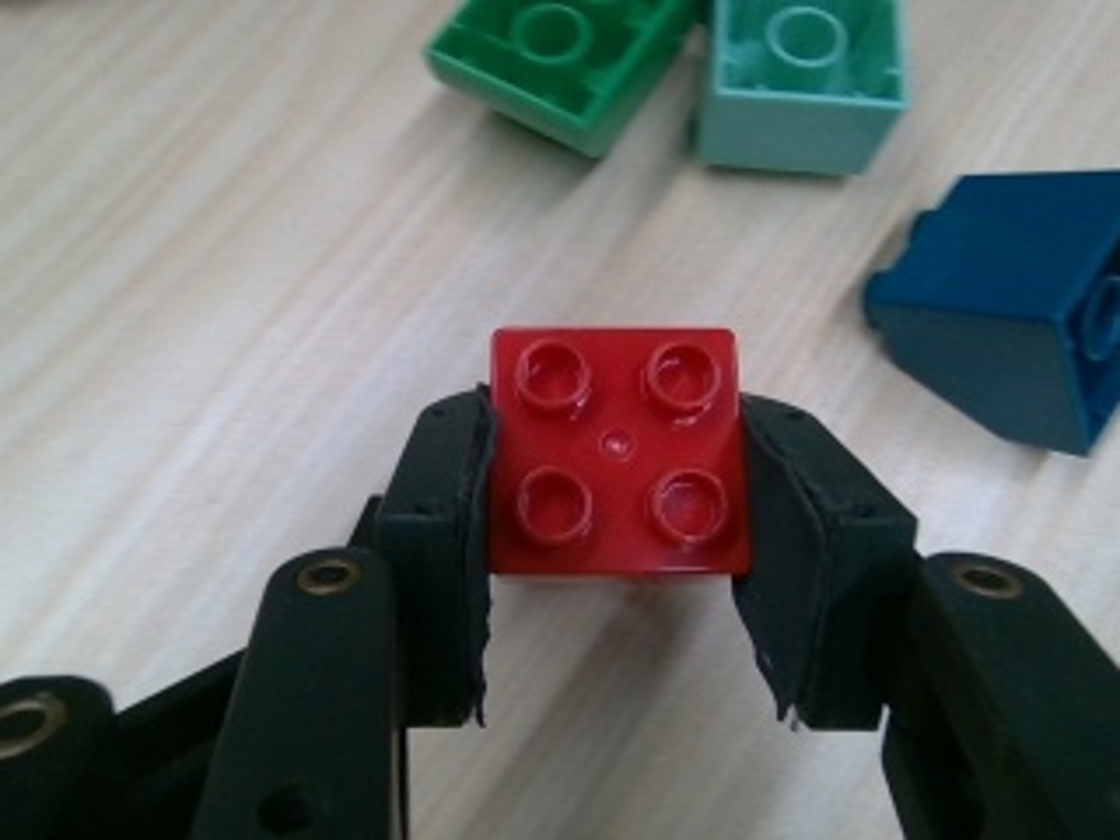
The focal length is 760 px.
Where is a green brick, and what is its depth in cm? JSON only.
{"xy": [558, 61], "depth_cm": 12.8}
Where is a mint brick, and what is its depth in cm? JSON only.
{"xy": [803, 71], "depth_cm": 12.9}
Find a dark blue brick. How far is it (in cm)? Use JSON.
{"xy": [1037, 302], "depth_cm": 10.6}
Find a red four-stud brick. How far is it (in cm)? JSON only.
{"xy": [617, 453], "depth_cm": 9.0}
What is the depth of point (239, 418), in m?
0.133
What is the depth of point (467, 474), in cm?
8.2
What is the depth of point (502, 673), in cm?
11.9
